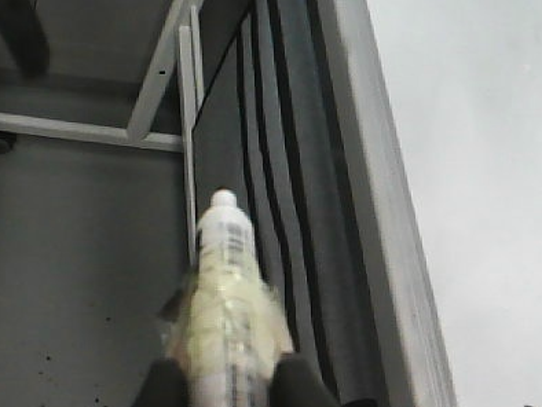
Q1. What's the straight distance from the black-and-white marker at [229, 283] over to the surface at [467, 212] (cm)?
A1. 21.8 cm

Q2. Give the 3D distance separating the surface at [340, 299] and the surface at [417, 315]. [cm]
A2. 13.0 cm

Q3. What distance is there between the surface at [106, 327] and the surface at [127, 37] (cm)?
A3. 47.1 cm

Q4. How far away does the black-and-white marker at [229, 283] sit from the point where this was shot (cm)?
A4. 13.6 cm

